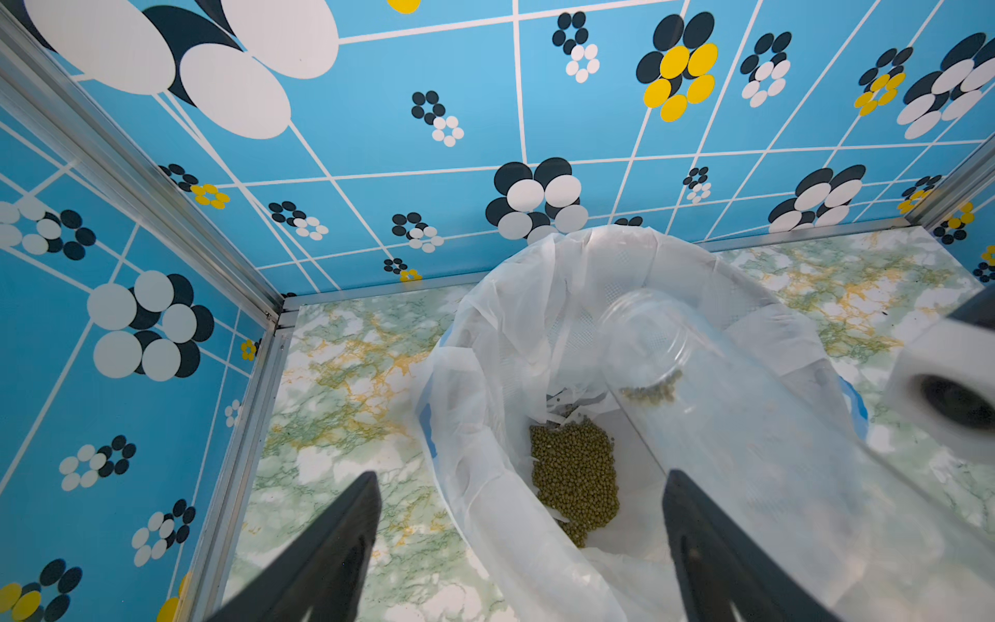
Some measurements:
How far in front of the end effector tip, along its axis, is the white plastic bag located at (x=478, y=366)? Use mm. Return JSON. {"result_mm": 112}
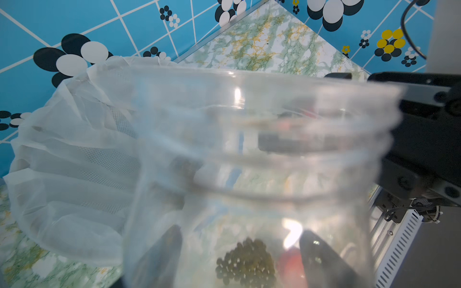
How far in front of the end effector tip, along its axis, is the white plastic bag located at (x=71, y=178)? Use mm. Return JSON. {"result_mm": 106}
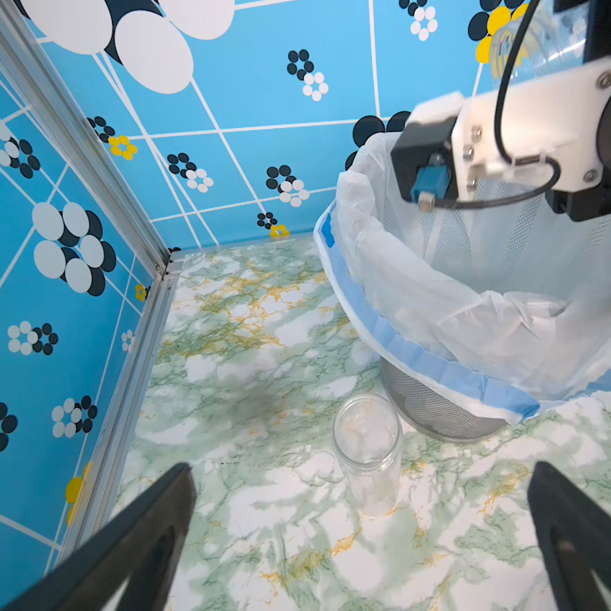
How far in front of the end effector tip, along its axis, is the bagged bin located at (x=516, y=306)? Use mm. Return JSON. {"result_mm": 105}
